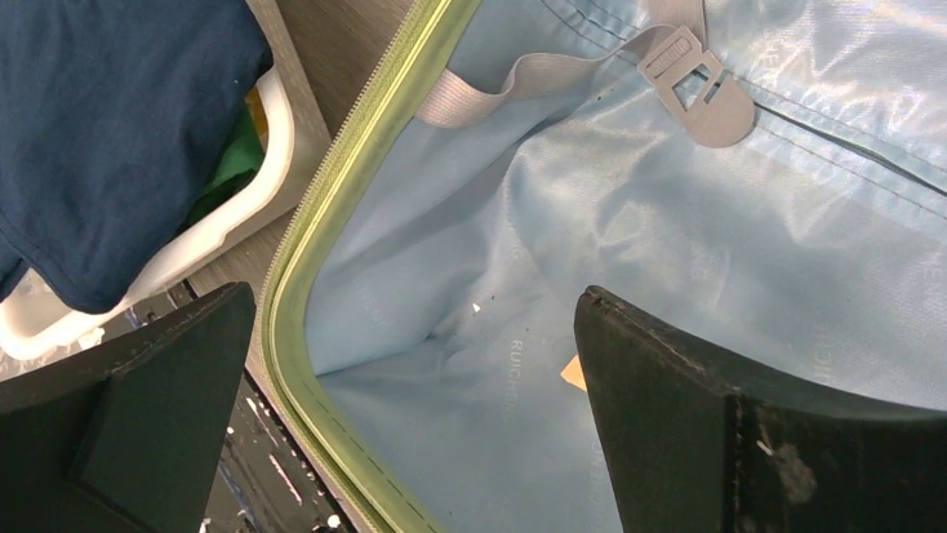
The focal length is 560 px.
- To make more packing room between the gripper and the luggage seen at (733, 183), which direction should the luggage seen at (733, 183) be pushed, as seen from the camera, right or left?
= right
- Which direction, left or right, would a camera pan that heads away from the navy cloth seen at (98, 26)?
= right
